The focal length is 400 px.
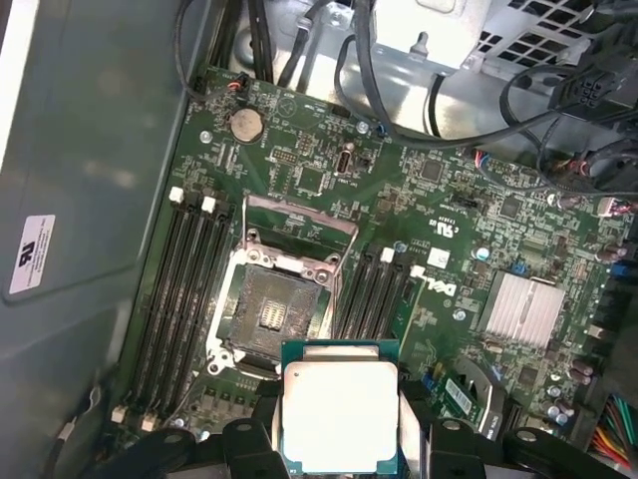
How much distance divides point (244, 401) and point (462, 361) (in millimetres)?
147

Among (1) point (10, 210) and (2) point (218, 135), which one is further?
(2) point (218, 135)

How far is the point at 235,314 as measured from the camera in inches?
10.37

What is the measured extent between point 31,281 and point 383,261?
0.183 m

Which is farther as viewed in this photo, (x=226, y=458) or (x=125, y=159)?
(x=125, y=159)

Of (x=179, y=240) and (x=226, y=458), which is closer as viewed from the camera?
(x=226, y=458)

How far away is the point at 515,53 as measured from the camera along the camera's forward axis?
24.9cm

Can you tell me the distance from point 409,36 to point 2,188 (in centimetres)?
16.5

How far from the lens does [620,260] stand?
0.266 meters

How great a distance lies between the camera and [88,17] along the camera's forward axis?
0.139m

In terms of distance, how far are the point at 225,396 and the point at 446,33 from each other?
25.0cm

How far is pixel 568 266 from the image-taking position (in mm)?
269

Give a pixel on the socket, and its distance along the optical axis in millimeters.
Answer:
(271, 299), 263 millimeters

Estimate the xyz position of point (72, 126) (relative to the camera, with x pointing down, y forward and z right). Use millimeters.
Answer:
(-45, 150, -95)

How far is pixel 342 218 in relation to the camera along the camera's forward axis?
0.262 metres

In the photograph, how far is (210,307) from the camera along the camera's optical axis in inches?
10.41

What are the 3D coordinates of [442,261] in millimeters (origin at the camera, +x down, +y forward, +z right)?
(12, 266, 83)

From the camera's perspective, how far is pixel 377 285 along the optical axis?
26.3 centimetres
